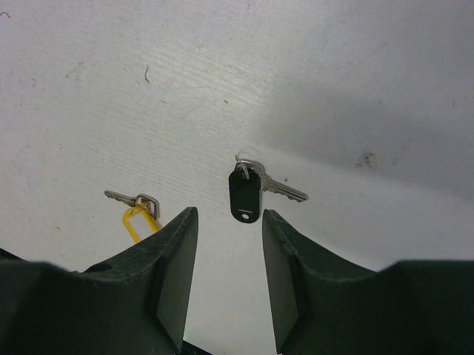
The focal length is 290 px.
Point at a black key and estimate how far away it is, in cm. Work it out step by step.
Pixel: (244, 190)
Edge pixels: (229, 195), (260, 195)
Apparent size = 260 - 229 = 31 px
Actual size: about 2.2 cm
Depth = focal length * actual size / apparent size = 290 * 2.2 / 31 = 20.6 cm
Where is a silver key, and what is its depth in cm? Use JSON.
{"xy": [270, 185], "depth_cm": 19.9}
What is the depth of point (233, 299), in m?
0.286
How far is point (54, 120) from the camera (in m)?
0.231
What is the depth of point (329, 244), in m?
0.211
